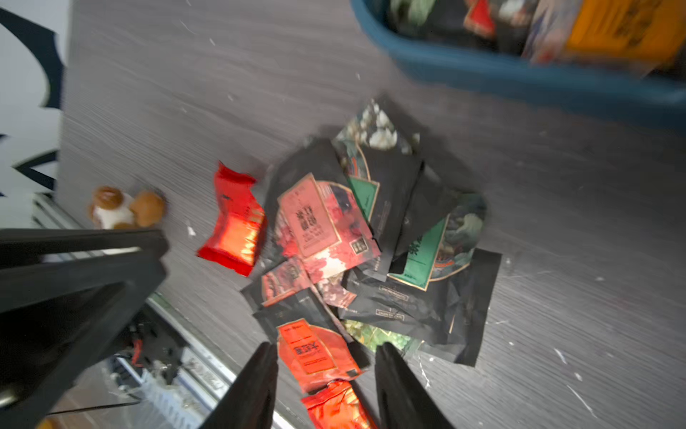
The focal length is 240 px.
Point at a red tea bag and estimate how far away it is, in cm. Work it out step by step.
Location: (229, 247)
Edges: (224, 265), (245, 174)
Apparent size = √((245 − 224)² + (265 − 174)²) = 93 px
True size ≈ 8.0 cm
Distance from the camera = focal length × true size / apparent size = 240 × 8.0 / 93 = 20.6 cm
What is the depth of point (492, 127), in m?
0.151
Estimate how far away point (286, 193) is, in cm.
17.8
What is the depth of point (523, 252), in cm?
15.0
